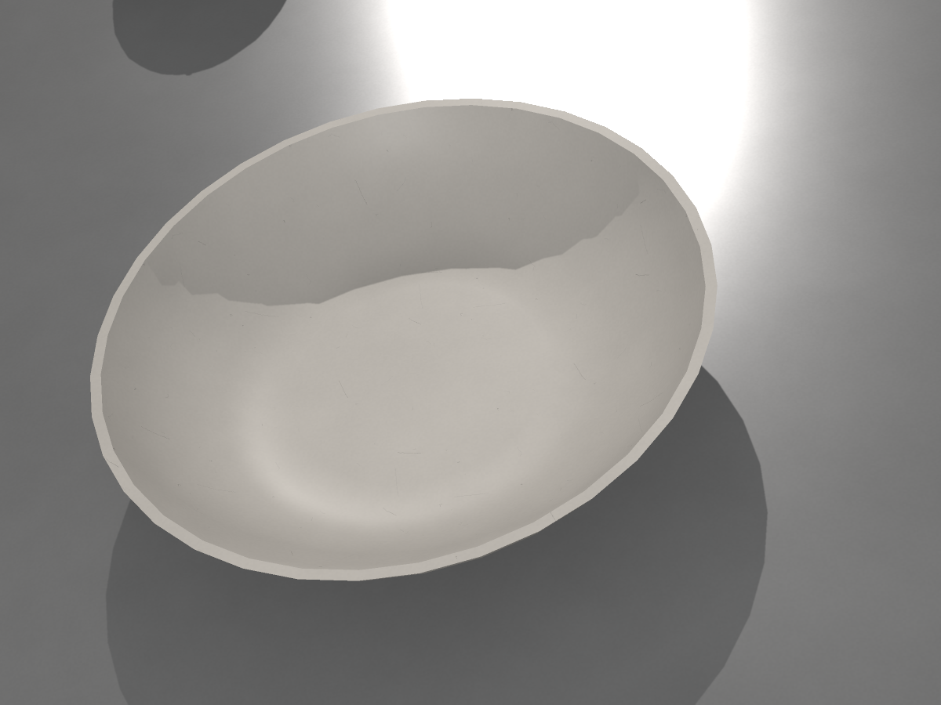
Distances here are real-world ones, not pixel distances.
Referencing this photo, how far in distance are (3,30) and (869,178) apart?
1.075 feet

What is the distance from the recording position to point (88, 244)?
54.4 centimetres

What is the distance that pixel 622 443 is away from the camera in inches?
16.70

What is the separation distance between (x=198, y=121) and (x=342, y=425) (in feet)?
0.512

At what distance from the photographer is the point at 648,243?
46.7cm

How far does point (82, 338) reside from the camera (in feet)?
1.693

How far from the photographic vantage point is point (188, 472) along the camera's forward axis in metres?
0.450

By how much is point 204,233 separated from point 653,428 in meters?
0.159

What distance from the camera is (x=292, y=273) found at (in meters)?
0.502

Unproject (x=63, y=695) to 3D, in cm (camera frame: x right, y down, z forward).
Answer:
(-10.3, 8.7, 43.1)

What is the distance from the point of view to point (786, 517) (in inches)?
16.64

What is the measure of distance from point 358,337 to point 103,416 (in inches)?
3.08

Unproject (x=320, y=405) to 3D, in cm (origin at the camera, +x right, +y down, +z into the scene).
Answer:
(-4.2, 1.5, 47.3)

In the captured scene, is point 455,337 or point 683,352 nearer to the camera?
point 683,352

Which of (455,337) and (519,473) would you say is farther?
(455,337)

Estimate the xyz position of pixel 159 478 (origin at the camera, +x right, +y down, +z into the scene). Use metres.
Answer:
(-0.080, 0.033, 0.442)

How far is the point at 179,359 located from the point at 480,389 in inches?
3.38

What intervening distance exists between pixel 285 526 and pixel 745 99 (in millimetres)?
201

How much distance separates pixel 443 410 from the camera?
46.3cm

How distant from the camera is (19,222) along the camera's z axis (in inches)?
21.97

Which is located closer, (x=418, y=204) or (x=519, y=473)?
(x=519, y=473)
